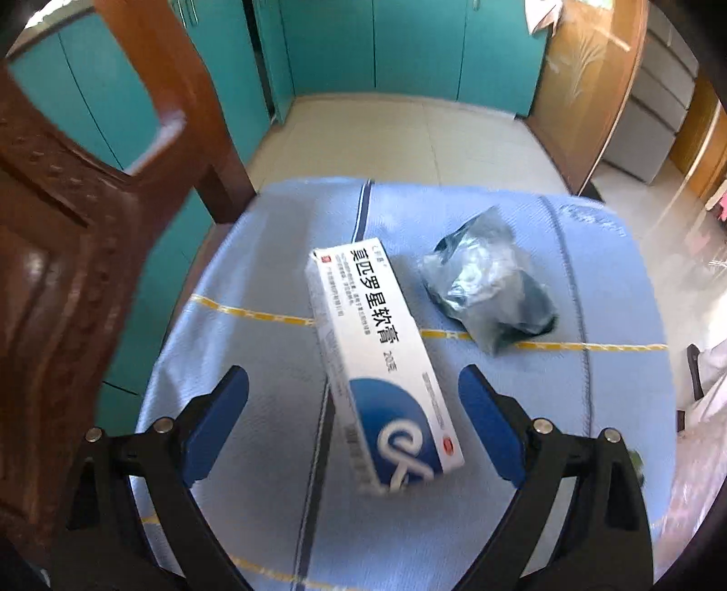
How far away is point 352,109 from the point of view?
112.0cm

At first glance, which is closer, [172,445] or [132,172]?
[172,445]

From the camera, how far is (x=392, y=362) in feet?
0.41

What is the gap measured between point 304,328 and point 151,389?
4.19 inches

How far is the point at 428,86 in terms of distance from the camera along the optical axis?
1.07m

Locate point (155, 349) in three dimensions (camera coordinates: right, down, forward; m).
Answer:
(-0.462, 0.135, 0.530)

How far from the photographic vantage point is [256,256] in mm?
187

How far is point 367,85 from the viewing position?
1.11 m

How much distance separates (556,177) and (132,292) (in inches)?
52.56

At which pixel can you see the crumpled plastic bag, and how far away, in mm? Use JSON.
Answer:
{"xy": [489, 296], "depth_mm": 115}

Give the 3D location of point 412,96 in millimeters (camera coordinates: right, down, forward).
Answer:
(308, -993, 1136)

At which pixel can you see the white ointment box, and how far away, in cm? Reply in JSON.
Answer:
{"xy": [382, 359], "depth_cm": 12.6}

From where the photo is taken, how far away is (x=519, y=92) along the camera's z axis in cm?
96.4

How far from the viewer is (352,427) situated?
0.12 metres

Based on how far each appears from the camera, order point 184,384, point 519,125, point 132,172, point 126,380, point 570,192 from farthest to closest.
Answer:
point 519,125
point 570,192
point 126,380
point 184,384
point 132,172

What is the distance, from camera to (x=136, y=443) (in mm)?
54

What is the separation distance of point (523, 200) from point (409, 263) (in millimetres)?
128

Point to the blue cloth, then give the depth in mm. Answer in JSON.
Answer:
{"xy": [568, 409], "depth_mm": 117}

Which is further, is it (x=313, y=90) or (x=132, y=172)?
(x=313, y=90)

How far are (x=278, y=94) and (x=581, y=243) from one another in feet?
4.09
